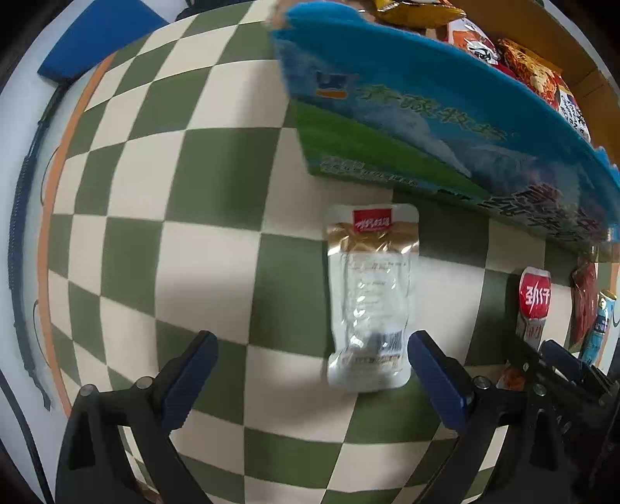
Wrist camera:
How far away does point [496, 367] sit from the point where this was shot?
138 millimeters or so.

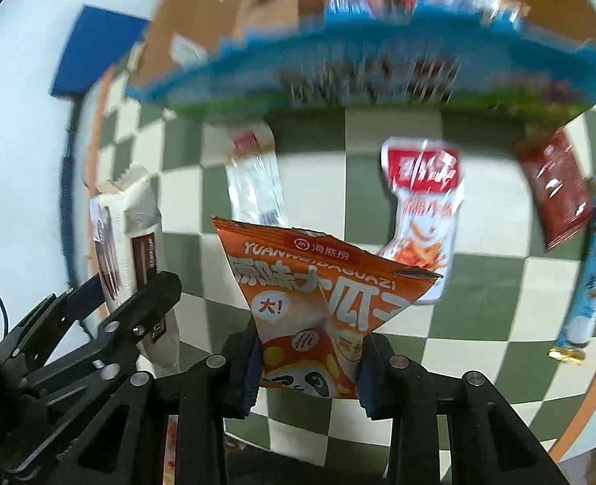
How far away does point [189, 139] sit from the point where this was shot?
255 millimeters or so.

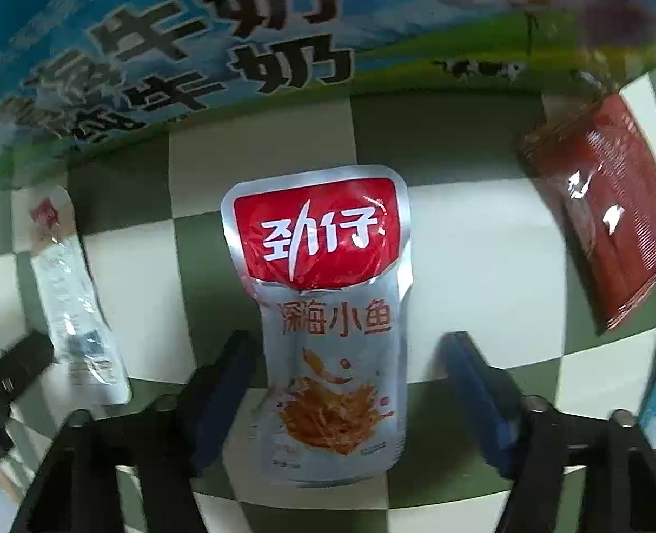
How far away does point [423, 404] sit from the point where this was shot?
111 millimeters or so.

